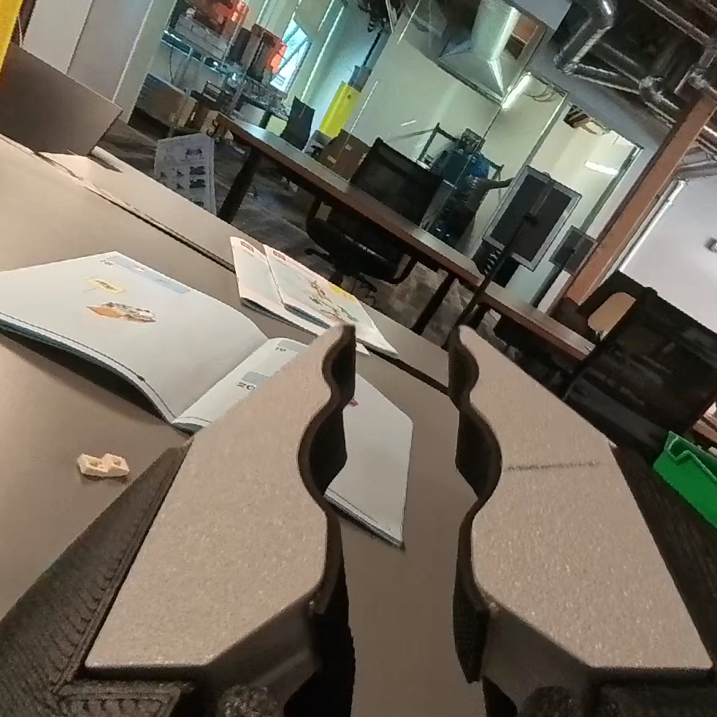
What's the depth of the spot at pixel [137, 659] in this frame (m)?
0.065 m
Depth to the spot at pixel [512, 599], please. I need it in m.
0.068 m
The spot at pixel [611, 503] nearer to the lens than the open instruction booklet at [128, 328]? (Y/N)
Y
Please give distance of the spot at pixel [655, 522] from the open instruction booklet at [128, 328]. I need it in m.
0.300 m
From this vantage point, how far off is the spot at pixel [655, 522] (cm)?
7.7 cm
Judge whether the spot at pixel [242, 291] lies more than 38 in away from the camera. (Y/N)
N
